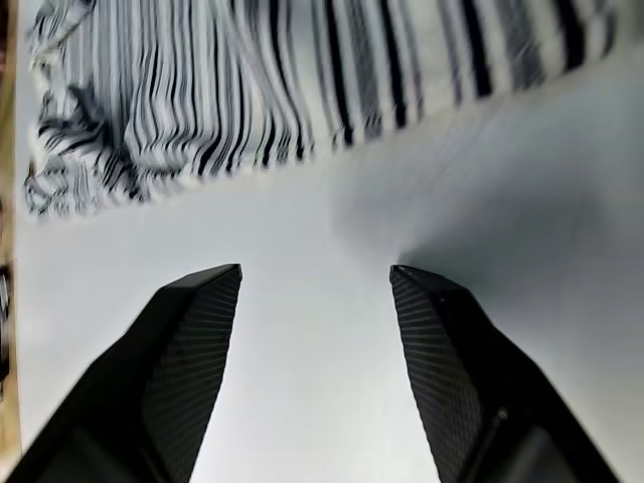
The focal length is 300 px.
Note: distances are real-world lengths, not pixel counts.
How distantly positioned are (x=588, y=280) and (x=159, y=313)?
11.0 cm

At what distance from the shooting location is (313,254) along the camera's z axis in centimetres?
13.5

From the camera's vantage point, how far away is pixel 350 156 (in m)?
0.12

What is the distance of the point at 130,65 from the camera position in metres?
0.21

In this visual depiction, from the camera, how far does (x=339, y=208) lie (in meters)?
0.13

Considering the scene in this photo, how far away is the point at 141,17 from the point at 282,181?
172 millimetres

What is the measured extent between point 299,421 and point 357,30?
16.2cm

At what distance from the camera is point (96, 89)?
0.776 ft

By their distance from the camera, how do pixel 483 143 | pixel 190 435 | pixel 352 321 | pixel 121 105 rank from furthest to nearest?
pixel 121 105 → pixel 352 321 → pixel 483 143 → pixel 190 435

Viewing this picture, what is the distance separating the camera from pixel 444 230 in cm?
10.5

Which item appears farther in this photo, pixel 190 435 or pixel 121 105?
pixel 121 105

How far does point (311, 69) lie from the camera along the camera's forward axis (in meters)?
0.12

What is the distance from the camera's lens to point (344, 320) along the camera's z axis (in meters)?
0.13

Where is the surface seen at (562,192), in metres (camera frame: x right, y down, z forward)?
(0.068, -0.019, 0.087)

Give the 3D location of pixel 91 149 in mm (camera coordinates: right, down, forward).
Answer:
(-172, -81, 225)

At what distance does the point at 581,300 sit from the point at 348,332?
7.7 cm

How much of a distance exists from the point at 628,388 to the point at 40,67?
507 mm

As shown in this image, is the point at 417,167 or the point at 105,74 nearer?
the point at 417,167

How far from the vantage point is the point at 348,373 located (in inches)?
5.04

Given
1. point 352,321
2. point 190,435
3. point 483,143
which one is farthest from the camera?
point 352,321

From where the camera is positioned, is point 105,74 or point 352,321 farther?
point 105,74

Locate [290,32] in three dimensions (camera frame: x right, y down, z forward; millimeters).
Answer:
(-13, -91, 122)

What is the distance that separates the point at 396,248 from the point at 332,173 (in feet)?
0.14
